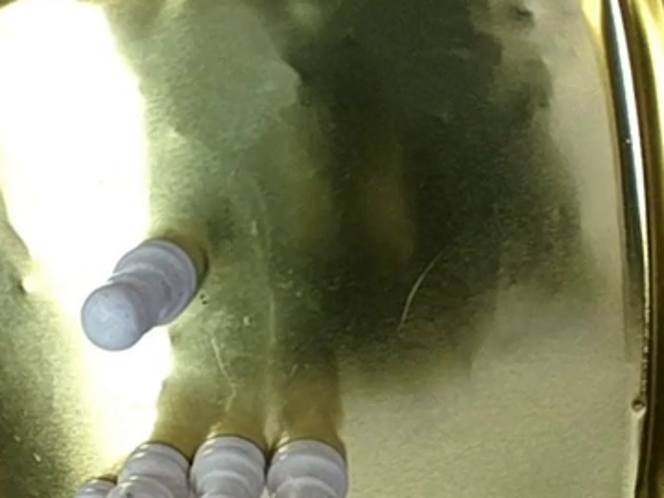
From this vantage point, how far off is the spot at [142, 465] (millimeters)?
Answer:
122 mm
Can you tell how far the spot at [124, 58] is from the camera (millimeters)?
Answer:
110 mm
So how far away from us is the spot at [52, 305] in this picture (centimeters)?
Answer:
12.2 cm
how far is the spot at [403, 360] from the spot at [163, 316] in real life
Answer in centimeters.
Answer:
4.7 cm
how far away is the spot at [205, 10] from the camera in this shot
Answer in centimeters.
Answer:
10.8 cm
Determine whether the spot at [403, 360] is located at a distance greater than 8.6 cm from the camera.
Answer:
Yes
